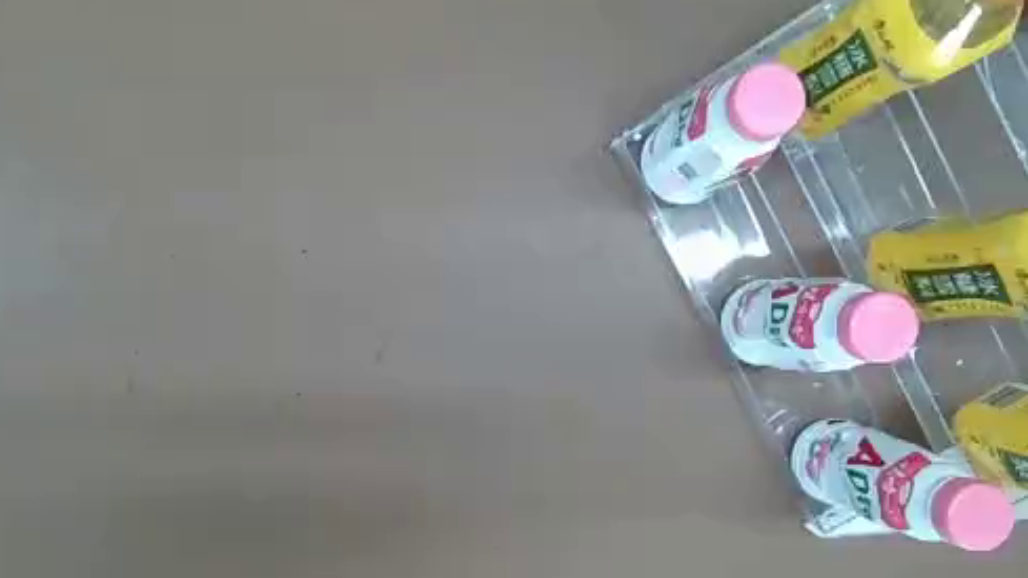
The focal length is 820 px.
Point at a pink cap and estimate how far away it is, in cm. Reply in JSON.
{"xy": [764, 108], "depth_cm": 43.8}
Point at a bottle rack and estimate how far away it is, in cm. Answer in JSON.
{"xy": [810, 196], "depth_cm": 62.5}
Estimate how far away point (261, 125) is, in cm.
62.7
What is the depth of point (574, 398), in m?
0.644
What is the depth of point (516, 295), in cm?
63.8
